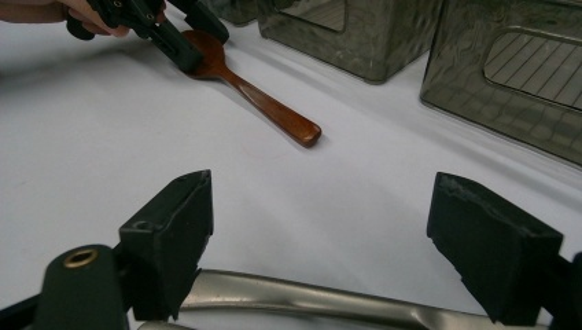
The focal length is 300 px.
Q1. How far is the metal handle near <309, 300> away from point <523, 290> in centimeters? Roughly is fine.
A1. 8 centimetres

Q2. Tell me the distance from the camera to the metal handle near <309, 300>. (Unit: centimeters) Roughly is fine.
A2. 12 centimetres

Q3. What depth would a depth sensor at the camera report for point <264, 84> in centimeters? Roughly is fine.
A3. 24 centimetres

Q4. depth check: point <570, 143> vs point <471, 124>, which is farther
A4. point <471, 124>

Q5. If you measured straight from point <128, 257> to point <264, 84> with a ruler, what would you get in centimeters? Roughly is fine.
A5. 20 centimetres

